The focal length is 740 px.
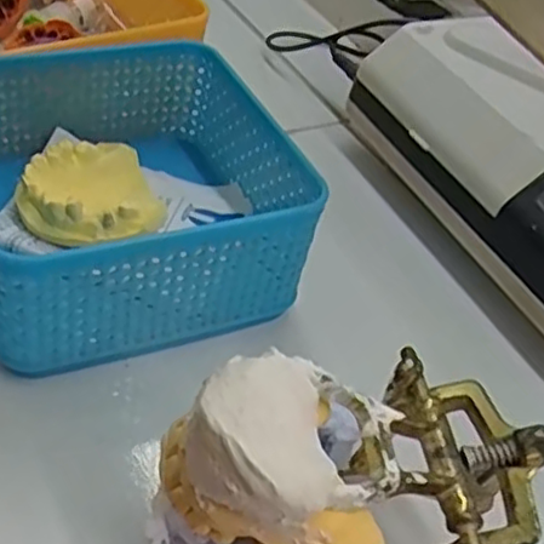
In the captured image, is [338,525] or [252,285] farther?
[252,285]

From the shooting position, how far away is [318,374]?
21.8cm

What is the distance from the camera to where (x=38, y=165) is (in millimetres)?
316

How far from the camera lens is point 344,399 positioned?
0.724 feet

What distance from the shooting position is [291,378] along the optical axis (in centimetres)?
21.0

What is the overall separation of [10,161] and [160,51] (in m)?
0.090

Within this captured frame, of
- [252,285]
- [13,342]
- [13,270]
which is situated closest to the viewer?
[13,270]

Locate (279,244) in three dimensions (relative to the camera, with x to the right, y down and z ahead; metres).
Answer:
(0.002, -0.011, 0.286)

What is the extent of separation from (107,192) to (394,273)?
0.691 feet

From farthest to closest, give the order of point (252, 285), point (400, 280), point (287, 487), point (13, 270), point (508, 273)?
point (400, 280), point (508, 273), point (252, 285), point (13, 270), point (287, 487)

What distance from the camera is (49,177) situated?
321 millimetres

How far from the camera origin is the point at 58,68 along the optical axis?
1.084ft

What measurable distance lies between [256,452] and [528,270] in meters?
0.176

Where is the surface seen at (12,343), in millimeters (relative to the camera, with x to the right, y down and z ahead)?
(-94, 26, 262)

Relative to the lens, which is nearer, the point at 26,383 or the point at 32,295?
the point at 32,295

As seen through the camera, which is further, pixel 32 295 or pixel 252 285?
pixel 252 285

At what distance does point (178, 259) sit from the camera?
266mm

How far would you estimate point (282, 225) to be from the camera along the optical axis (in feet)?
0.914

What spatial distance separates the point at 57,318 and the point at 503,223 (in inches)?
7.52

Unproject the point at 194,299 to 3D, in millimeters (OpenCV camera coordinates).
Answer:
(-30, 11, 286)

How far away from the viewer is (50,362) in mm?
272

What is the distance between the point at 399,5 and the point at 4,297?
298 millimetres

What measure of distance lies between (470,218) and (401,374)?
0.120 metres
